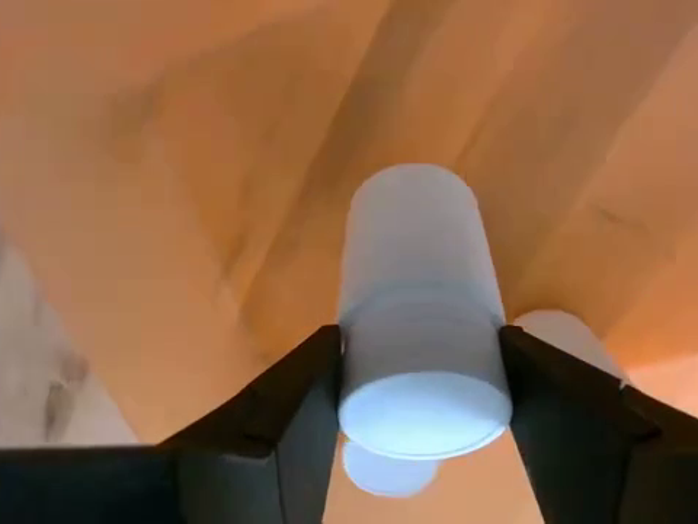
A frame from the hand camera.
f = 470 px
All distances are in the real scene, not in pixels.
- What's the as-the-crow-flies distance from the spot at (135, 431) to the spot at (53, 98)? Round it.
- 13cm
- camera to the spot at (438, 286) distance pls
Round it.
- 10cm
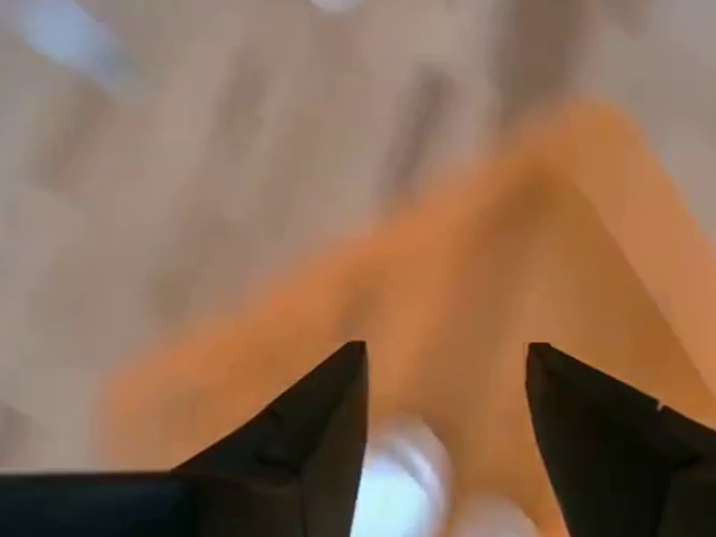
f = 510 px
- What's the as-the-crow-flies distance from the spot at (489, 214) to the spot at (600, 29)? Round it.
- 12cm
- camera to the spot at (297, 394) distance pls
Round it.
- 8cm
